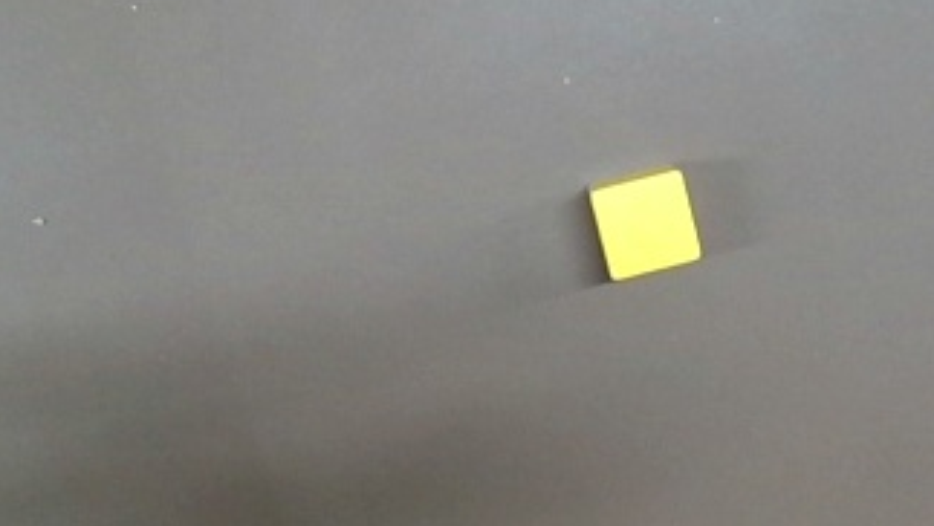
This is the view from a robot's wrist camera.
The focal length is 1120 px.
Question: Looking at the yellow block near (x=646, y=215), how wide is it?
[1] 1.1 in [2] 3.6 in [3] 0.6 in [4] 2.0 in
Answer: 4

